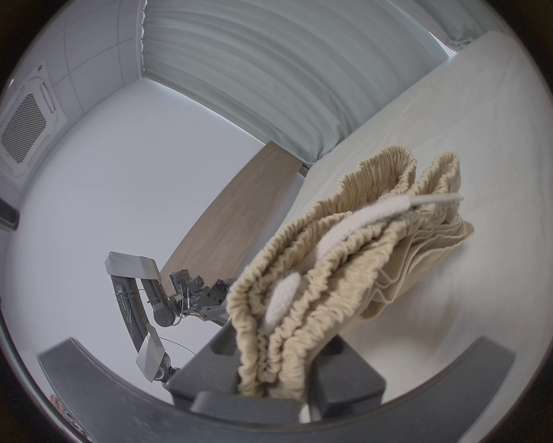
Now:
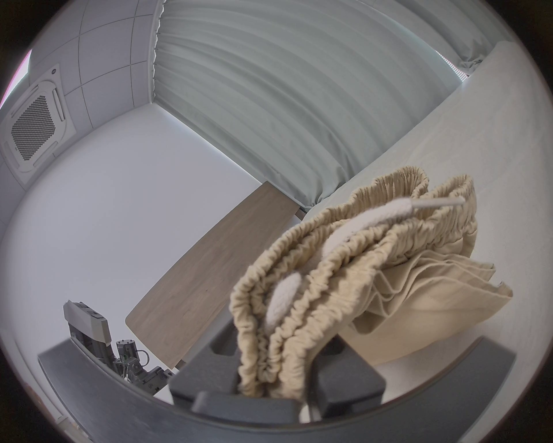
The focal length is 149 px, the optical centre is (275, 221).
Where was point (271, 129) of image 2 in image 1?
[274, 91]
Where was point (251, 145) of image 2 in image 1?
[254, 107]
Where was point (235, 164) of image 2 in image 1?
[237, 127]
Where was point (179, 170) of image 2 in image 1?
[184, 137]
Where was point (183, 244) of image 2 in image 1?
[201, 203]
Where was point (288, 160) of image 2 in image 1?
[291, 119]
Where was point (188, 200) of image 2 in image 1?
[198, 163]
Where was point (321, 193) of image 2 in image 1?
[323, 149]
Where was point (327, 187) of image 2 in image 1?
[327, 144]
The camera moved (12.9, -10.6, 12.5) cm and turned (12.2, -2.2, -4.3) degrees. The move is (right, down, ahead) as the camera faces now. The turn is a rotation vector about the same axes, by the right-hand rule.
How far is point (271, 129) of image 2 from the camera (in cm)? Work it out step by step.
Same point in image 1: (274, 91)
Lens distortion: too large to triangulate
Depth ≈ 100.3 cm
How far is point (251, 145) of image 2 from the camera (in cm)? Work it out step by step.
Same point in image 1: (254, 107)
Lens distortion: too large to triangulate
Depth ≈ 116.8 cm
